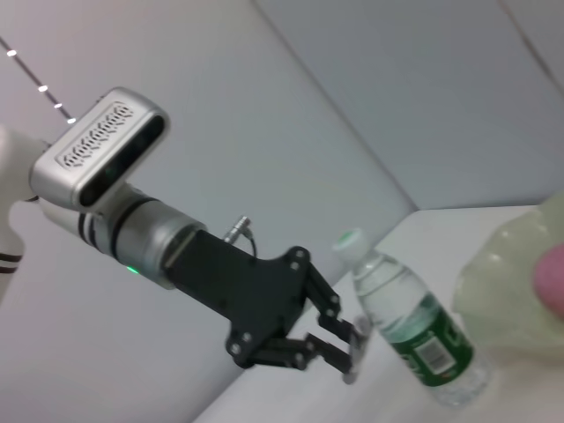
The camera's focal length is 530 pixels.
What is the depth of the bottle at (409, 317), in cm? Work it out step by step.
Physical size ≈ 18.1 cm
Endpoints: (341, 236), (475, 396)
Apparent size = √((475 - 341)² + (396 - 236)²) = 209 px
Distance = focal length × physical size / apparent size = 530 × 18.1 / 209 = 45.9 cm
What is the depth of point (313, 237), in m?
0.928
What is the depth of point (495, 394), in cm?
45.9
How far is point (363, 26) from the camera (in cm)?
72.0
